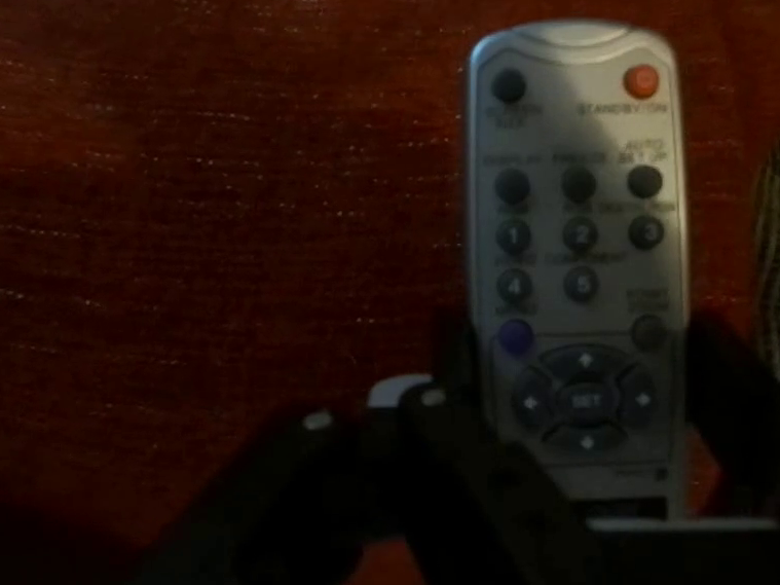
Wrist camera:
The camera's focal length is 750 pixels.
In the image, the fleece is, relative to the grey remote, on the left.
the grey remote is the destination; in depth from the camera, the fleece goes closer
